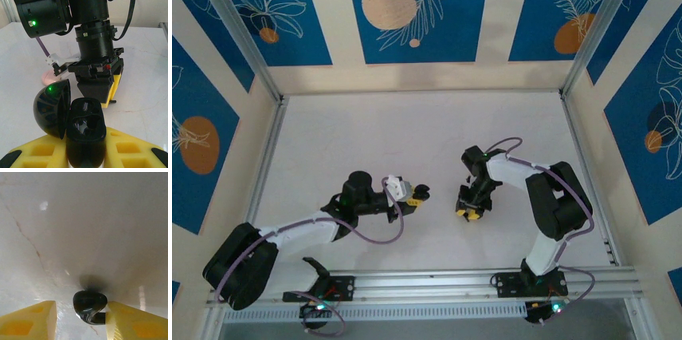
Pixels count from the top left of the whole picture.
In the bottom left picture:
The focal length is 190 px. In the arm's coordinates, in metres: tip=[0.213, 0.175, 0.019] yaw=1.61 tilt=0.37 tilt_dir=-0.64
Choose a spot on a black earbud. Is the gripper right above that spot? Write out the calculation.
Black earbud: pixel (90, 304)
Where the gripper would land: (81, 309)
Offset right in the picture ≈ 0.006 m
Offset up in the picture ≈ 0.013 m
Picture right, in the arm's axes = (cos(yaw), sin(yaw)) = (cos(1.61), sin(1.61)) = (-0.039, 0.999)
Picture up, in the arm's axes = (-sin(yaw), cos(yaw)) = (-0.999, -0.039)
Move = offset right × picture right + offset up × picture up = 0.006 × (-0.039, 0.999) + 0.013 × (-0.999, -0.039) = (-0.013, 0.005) m
Goal = tip + move = (0.213, 0.175) + (-0.013, 0.005) = (0.200, 0.180) m
Distance to move = √((-0.013)² + 0.005²) = 0.014 m
Lined up (within 0.02 m)? 0.014 < 0.02, so yes
